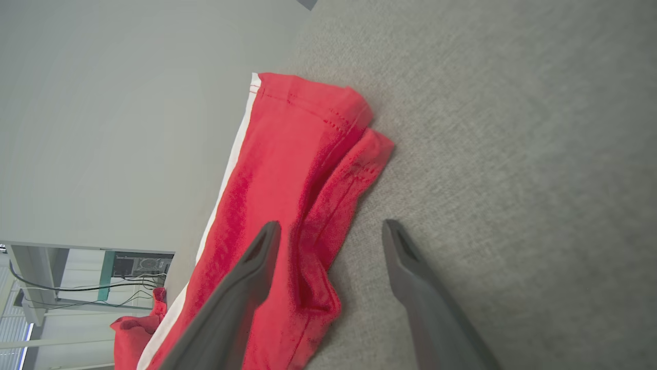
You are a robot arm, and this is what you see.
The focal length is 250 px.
the red hem seen at x=308, y=169 distance from viewpoint - 12.0 centimetres
the spot at pixel x=493, y=271 observed depth - 6.9 centimetres
viewer distance to the spot at pixel x=246, y=215 - 17.9 centimetres
camera-to-spot at pixel x=377, y=199 distance - 10.5 centimetres
measured depth of the spot at pixel x=270, y=170 - 16.3 centimetres
straight-line distance the spot at pixel x=493, y=271 to the red hem seen at x=308, y=169 - 8.3 centimetres
greater camera distance (the spot at pixel x=82, y=72, the spot at pixel x=475, y=263) - the spot at pixel x=82, y=72
the spot at pixel x=397, y=17 camera range - 11.6 centimetres
